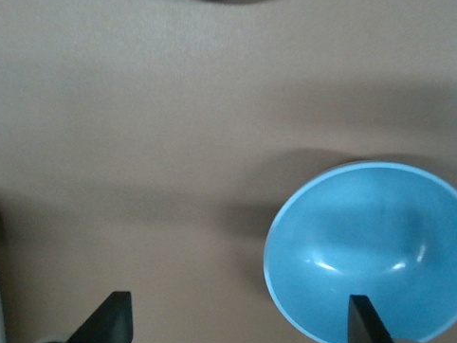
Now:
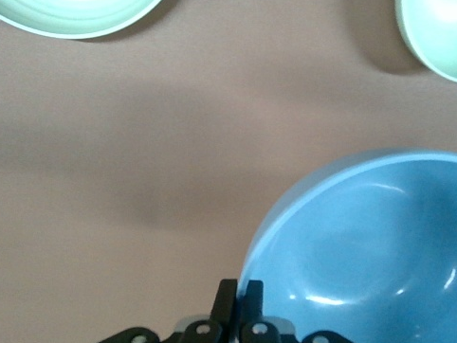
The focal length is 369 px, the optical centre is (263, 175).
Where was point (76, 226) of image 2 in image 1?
[221, 240]
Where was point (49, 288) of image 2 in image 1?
[188, 316]
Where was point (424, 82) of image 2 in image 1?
out of view
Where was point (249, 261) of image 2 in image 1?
moved
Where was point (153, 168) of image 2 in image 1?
[317, 160]
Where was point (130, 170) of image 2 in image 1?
[289, 165]
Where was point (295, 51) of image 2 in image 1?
out of view
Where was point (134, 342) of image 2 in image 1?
on the gripper
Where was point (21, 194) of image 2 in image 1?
[160, 203]
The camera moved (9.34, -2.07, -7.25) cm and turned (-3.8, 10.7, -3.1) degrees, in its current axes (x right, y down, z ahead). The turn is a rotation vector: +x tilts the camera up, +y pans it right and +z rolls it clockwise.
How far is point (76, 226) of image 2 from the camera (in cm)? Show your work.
Match in image 1: (221, 240)
Lens distortion: small
Without the rotation = (221, 240) rotated by (3.8, -10.7, 3.1) degrees = (147, 213)
Disparity in x = 147 − 76 = 71 px
Pixels from centre = 147 − 263 = -116 px
Depth = (focal length × move right − pixels from centre × move ahead) / disparity = (369 × 9.34 − (-116) × (-7.25)) / 71 = (3446.46 − 841) / 71 = 2605.46 / 71 = 36.7 cm
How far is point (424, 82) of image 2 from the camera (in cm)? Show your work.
Match in image 1: out of view, so can't triangulate
Depth by eye ≈ 33.3 cm
